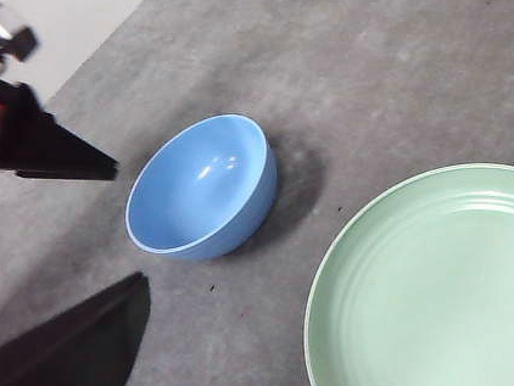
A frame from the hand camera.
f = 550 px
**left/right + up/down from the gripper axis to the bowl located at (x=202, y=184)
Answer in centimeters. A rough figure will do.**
13 cm to the left, then 13 cm down.

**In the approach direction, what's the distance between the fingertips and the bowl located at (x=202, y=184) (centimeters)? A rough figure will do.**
36 cm.

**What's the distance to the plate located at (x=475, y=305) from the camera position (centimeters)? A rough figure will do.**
34 cm.

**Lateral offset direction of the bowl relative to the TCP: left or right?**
Left.

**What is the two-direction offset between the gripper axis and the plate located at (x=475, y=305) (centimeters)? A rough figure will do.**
8 cm to the right, then 14 cm down.

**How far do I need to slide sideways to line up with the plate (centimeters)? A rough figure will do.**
8 cm to the right.

